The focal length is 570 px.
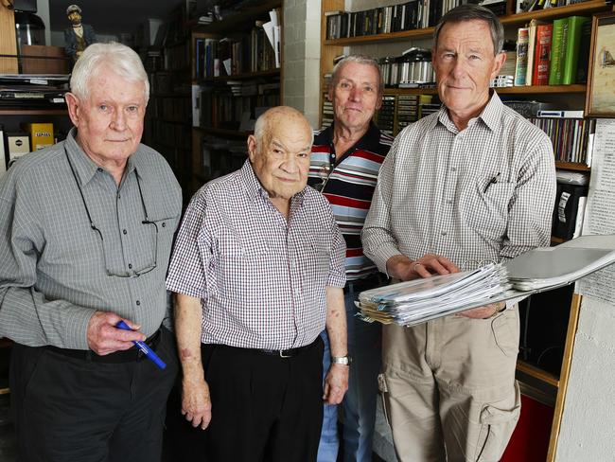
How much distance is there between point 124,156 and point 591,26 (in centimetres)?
158

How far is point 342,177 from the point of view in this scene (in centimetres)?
217

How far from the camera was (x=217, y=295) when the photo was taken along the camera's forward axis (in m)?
1.63

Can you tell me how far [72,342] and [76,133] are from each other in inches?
22.1

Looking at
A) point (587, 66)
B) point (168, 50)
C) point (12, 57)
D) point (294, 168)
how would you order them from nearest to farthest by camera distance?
point (294, 168) → point (587, 66) → point (12, 57) → point (168, 50)

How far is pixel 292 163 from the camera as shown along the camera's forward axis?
1.65m

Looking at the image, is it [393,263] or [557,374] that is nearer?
[393,263]

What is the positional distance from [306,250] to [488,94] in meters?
0.73

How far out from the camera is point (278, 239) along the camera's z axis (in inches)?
65.9

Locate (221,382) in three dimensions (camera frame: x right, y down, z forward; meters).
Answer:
(-0.25, 0.45, 1.68)

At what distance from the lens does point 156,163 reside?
5.57ft

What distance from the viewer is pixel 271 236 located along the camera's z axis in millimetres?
1663

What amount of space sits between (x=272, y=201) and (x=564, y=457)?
139 centimetres

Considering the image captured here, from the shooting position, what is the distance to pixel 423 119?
1.91m

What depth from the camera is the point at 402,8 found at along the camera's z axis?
2805mm

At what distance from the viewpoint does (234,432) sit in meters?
1.70

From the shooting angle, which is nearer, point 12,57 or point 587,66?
point 587,66

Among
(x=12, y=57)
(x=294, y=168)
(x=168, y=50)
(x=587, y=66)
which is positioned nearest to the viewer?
(x=294, y=168)

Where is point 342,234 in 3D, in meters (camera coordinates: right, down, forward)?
(0.13, 0.01, 2.17)

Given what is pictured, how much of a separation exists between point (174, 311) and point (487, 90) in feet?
3.73

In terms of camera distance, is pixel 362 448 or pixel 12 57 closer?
pixel 362 448

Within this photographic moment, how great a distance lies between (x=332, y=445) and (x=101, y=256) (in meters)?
1.33

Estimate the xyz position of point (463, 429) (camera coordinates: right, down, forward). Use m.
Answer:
(0.48, 0.61, 1.77)
